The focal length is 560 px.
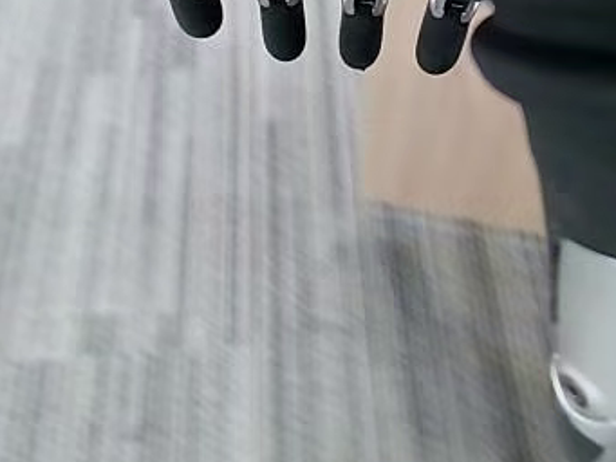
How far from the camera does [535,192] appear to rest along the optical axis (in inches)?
19.13

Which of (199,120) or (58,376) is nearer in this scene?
(58,376)

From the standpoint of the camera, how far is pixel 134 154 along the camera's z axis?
657 millimetres

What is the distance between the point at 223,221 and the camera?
613 millimetres

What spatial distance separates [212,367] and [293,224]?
0.165m

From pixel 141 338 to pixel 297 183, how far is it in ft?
0.744

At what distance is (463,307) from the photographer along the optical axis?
553 millimetres

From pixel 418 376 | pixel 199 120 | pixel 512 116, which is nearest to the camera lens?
pixel 512 116

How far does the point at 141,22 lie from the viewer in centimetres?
73.8

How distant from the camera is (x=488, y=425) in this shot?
1.678 ft

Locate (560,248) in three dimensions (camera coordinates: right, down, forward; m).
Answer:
(0.032, 0.002, 0.070)

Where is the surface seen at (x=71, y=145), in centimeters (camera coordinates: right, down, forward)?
(-28.1, -10.3, 67.0)

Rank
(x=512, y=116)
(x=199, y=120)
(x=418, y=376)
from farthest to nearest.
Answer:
(x=199, y=120), (x=418, y=376), (x=512, y=116)

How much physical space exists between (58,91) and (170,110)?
152 mm

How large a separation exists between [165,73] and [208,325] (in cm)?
33.1

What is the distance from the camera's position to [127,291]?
1.941 feet

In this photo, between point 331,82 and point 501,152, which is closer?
point 501,152

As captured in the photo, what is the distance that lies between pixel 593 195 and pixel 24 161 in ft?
2.332

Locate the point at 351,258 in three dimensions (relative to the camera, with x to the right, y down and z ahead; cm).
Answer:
(4.4, 2.8, 58.3)

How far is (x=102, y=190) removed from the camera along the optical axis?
0.642 meters

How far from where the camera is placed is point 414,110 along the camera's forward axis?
42.1 centimetres

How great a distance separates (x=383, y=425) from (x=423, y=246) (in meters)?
0.178

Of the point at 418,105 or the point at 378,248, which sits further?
the point at 378,248
